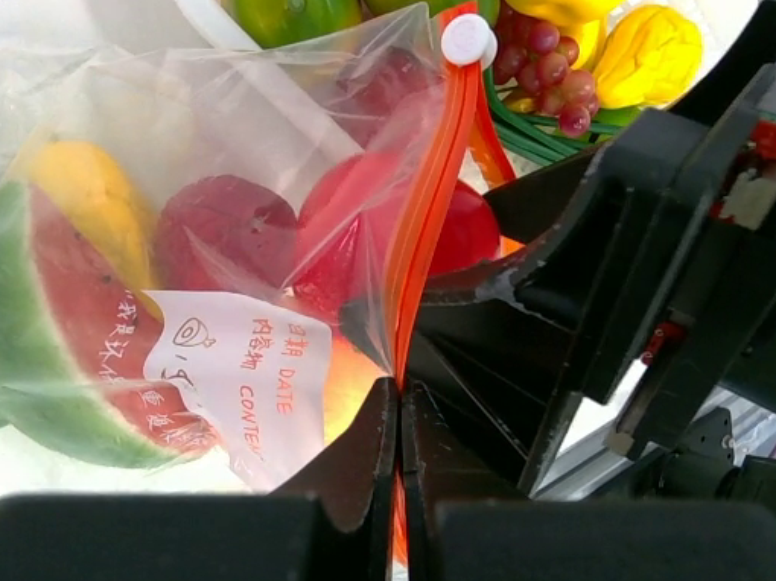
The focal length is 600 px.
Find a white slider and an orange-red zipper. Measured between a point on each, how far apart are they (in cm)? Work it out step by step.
White slider: pixel (467, 41), depth ≈ 17.3 cm
Orange-red zipper: pixel (434, 207), depth ≈ 15.0 cm
Gap across the image ≈ 5.4 cm
Depth gap = 17.3 - 15.0 = 2.3 cm
Straight-line distance = sqrt(gap across the image^2 + depth gap^2) = sqrt(5.4^2 + 2.3^2) = 5.9 cm
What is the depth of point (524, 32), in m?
0.339
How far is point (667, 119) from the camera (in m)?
0.095
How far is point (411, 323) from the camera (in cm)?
14.4
